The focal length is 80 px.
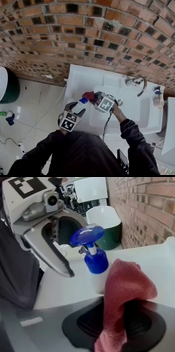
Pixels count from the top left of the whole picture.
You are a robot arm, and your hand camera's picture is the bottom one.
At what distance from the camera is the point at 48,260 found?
0.10m

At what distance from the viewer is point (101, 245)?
1448 mm

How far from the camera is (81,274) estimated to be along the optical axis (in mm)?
267

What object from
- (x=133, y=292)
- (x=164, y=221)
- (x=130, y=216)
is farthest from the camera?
(x=130, y=216)

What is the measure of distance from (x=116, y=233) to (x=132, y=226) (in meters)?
0.54

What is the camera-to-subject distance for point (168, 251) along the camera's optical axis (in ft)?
0.55

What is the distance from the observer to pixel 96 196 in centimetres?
234.7

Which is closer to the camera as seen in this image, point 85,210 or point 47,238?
point 47,238

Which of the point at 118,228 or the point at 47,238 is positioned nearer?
the point at 47,238

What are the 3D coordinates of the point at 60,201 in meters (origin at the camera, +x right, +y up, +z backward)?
(-0.058, 0.114, -0.125)

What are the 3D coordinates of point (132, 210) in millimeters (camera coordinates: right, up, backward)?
(375, 509, -529)

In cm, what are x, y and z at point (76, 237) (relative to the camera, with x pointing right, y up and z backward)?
(-1.2, 2.7, -7.8)

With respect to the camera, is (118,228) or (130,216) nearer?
(130,216)

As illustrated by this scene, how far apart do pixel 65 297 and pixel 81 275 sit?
0.08 m

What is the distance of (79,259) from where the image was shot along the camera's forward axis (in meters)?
0.31

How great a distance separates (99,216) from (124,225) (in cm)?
97.2

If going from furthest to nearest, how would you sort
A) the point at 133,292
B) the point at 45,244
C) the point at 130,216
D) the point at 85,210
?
the point at 85,210, the point at 130,216, the point at 45,244, the point at 133,292

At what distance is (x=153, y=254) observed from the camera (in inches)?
7.93

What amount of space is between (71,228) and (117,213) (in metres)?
1.66

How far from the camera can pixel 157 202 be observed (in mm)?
191

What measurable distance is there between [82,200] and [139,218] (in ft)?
10.23

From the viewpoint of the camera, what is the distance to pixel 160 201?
16.8cm

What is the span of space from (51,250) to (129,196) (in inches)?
33.25
